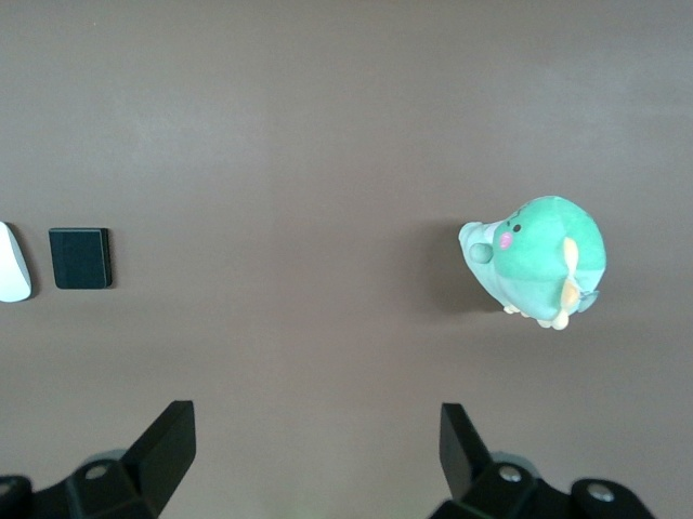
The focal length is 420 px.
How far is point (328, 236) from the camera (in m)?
0.57
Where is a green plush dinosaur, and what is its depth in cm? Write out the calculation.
Pixel: (537, 260)
Edge pixels: (519, 208), (562, 328)
Size in the image = sqrt((562 - 519)^2 + (328 - 208)^2) = 127 px
Real size: about 12.6 cm
Distance from the camera = focal length * real size / size in the image = 420 * 12.6 / 127 = 41.7 cm
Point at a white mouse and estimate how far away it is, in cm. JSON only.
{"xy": [15, 281], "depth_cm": 57.7}
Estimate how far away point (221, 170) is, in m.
0.56
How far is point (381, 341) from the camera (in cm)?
59.7
